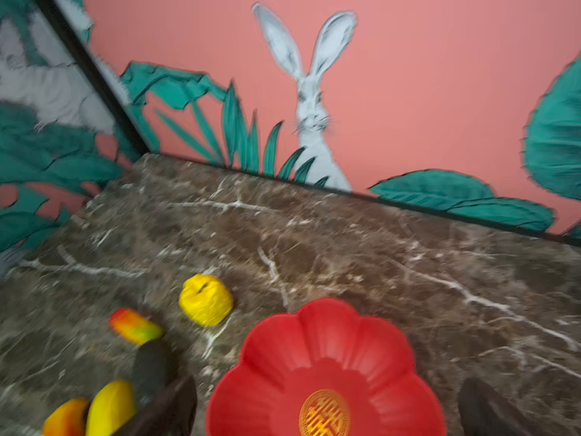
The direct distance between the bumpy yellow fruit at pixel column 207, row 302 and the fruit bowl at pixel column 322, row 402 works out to 19.7 cm.
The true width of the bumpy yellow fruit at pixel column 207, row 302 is 7.5 cm.
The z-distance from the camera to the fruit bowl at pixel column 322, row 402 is 33.1 cm.
